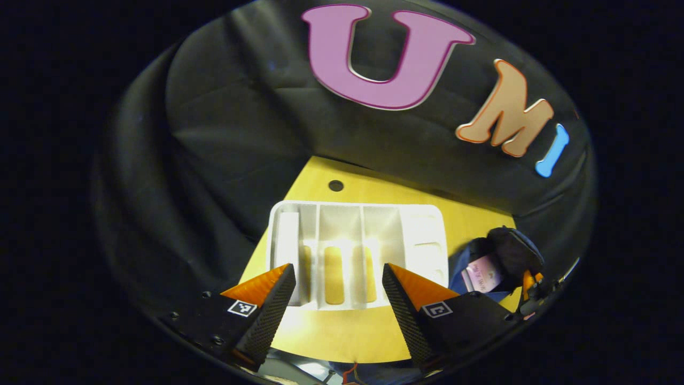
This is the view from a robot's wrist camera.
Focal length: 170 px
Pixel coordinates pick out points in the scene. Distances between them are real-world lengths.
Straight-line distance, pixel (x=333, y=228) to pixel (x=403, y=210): 147 millimetres.
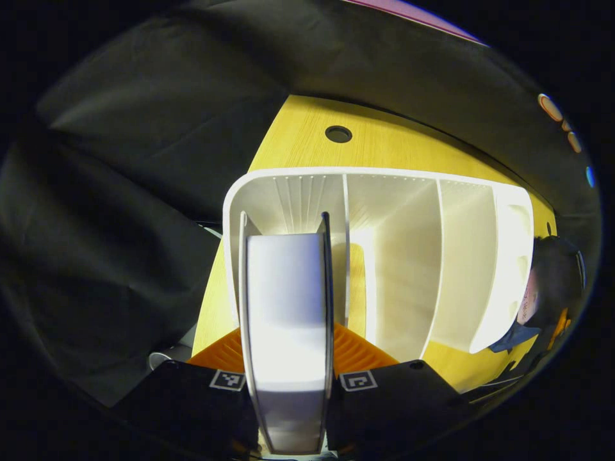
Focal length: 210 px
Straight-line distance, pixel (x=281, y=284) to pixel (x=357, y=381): 59 millimetres.
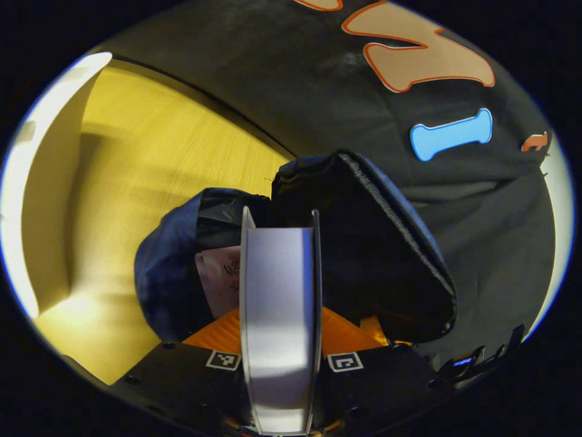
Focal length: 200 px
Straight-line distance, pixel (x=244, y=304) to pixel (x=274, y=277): 22 millimetres.
